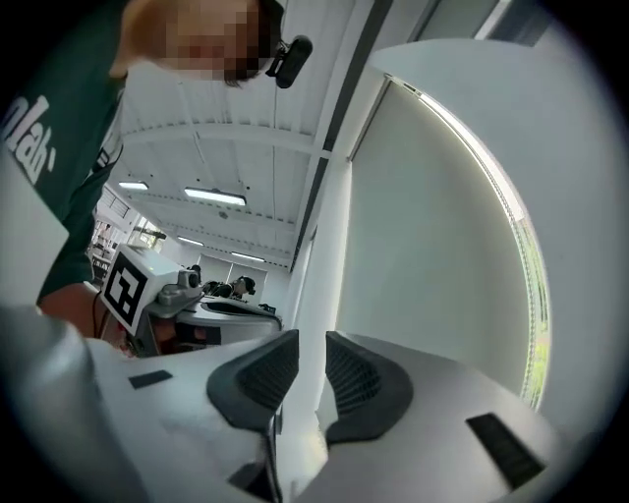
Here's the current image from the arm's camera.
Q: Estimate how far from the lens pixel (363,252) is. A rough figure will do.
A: 26 inches.
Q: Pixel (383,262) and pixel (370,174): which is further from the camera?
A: I'd go with pixel (370,174).
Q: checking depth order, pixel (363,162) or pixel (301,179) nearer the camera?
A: Pixel (363,162) is nearer.
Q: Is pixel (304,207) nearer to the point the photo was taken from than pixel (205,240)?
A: Yes
